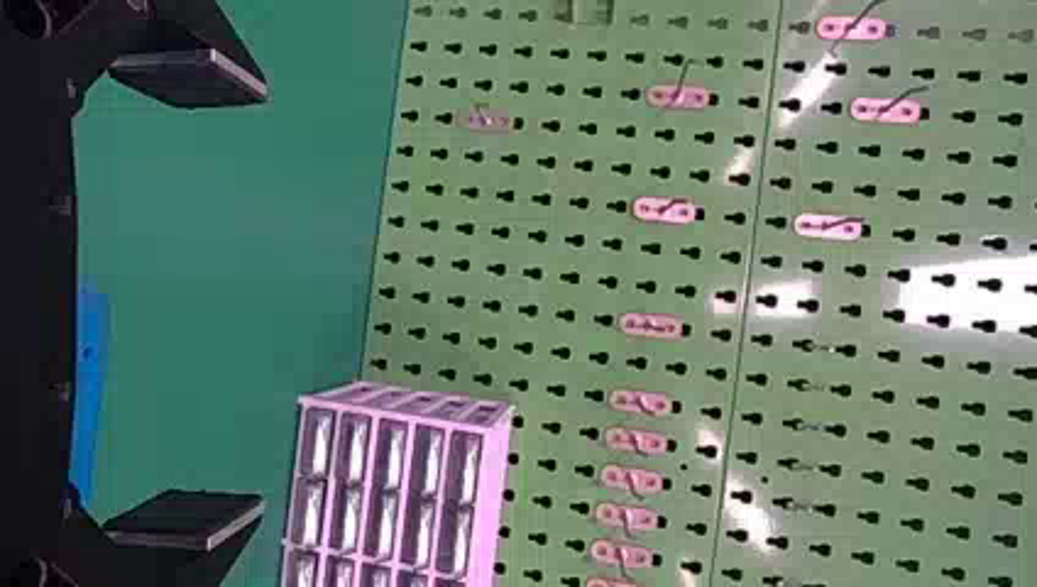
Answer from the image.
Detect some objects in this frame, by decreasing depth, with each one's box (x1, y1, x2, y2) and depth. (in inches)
1. pink pegboard hook: [460, 105, 514, 135], 28.4 in
2. pink pegboard hook: [646, 86, 712, 110], 27.2 in
3. pink pegboard hook: [609, 389, 677, 416], 27.0 in
4. pink pegboard hook: [604, 428, 670, 455], 27.0 in
5. pink pegboard hook: [621, 313, 685, 340], 27.0 in
6. pink pegboard hook: [589, 538, 655, 570], 26.9 in
7. pink pegboard hook: [633, 196, 697, 225], 26.8 in
8. pink pegboard hook: [594, 504, 660, 536], 26.8 in
9. pink pegboard hook: [602, 465, 665, 497], 26.8 in
10. green metal pegboard: [364, 0, 1037, 587], 26.2 in
11. pink pegboard hook: [817, 17, 895, 42], 25.9 in
12. pink pegboard hook: [795, 213, 863, 242], 25.5 in
13. pink pegboard hook: [851, 98, 922, 125], 25.3 in
14. pink storage rack: [281, 382, 514, 587], 22.2 in
15. blue plastic part: [71, 289, 110, 506], 8.8 in

